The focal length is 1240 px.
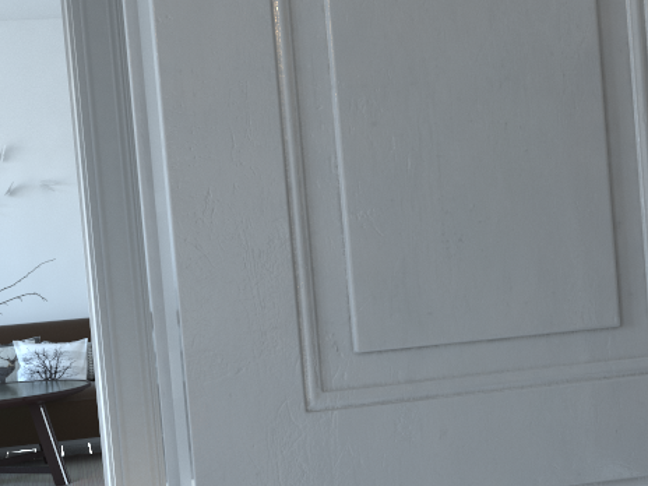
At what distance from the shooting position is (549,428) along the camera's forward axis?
53.0 inches

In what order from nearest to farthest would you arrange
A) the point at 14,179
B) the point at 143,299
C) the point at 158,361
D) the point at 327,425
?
the point at 327,425 → the point at 158,361 → the point at 143,299 → the point at 14,179

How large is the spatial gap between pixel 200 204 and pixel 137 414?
3110mm

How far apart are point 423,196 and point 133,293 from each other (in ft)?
10.1

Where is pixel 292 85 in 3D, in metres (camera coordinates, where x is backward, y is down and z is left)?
(-1.30, -0.16, 0.03)

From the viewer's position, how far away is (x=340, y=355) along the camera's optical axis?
131 centimetres

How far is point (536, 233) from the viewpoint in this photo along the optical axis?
1.35 meters

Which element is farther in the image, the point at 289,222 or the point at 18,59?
the point at 18,59

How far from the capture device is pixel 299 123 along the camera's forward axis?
1306mm

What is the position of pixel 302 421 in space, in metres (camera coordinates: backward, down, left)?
(-1.29, 0.19, 0.02)

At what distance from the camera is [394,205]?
1.32 meters

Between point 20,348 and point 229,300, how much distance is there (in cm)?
662

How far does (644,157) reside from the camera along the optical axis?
1.38 meters

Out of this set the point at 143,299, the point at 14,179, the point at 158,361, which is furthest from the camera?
the point at 14,179

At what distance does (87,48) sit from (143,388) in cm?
119

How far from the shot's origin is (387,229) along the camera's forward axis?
1.31 meters

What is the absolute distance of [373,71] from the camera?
1.32 meters

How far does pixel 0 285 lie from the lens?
26.5 ft

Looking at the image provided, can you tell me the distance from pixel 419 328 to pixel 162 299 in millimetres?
434

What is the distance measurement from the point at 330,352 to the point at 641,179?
0.40 metres

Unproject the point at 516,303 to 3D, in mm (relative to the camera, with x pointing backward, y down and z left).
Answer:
(-1342, 66, -208)

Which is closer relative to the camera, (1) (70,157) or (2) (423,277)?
(2) (423,277)

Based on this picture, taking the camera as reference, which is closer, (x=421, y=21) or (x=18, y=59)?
(x=421, y=21)
